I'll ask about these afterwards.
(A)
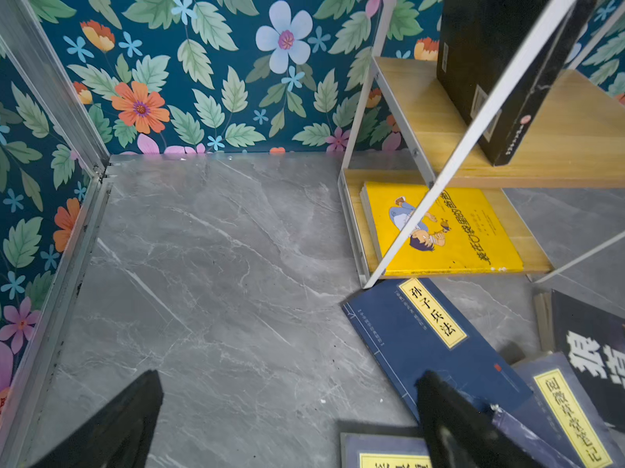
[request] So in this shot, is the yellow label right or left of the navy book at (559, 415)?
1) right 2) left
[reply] 2
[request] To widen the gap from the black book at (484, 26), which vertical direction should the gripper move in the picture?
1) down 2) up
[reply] 1
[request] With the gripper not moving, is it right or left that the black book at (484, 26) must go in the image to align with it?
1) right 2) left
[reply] 2
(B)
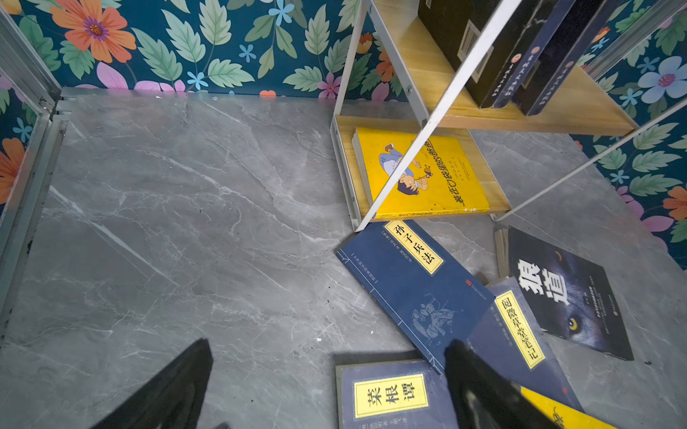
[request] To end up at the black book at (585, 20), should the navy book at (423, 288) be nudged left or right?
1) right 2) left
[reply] 1
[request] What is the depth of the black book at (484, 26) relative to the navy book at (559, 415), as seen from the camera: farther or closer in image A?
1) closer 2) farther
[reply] 1
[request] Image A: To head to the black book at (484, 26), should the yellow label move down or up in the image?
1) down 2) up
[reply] 2
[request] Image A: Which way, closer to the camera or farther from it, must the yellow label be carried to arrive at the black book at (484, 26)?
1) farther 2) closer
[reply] 2
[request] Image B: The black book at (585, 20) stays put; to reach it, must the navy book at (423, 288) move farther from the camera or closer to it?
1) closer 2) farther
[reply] 1
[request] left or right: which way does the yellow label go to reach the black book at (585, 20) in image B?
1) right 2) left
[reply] 1
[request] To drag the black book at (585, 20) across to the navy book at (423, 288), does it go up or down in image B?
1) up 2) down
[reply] 2
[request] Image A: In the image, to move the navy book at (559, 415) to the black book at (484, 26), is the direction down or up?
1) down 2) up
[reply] 2
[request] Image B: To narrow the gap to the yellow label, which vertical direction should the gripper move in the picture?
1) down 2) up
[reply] 1
